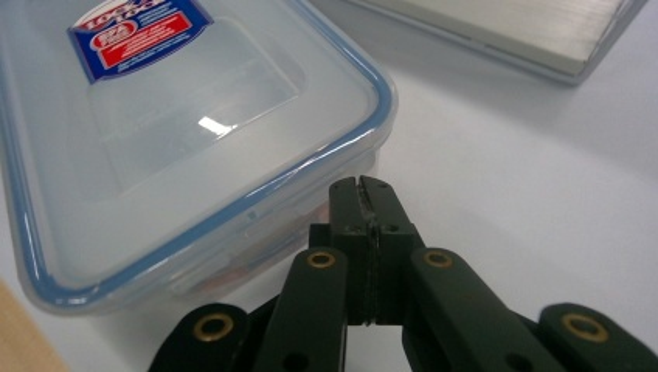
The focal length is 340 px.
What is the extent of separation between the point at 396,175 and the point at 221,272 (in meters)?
0.094

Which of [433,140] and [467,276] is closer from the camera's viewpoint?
[467,276]

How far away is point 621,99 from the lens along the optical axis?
0.176 m

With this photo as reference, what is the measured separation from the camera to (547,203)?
15.4cm

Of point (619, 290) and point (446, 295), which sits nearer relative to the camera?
point (446, 295)

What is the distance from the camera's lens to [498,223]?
0.499ft

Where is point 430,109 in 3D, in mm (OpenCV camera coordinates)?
(57, -43, 187)

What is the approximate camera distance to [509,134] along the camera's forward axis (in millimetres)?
174

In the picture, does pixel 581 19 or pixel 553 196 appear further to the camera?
pixel 581 19

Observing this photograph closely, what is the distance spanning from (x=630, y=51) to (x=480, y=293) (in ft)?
0.707

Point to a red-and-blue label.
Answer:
(140, 36)

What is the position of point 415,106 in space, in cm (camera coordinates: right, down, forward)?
(4.9, -4.5, 18.9)

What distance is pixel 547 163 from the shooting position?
0.536 feet

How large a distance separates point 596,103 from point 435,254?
6.57 inches

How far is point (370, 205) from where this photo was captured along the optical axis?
9.4cm

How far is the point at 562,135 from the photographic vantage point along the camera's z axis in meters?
0.170

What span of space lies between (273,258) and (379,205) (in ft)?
0.269

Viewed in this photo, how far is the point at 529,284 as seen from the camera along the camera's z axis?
138mm
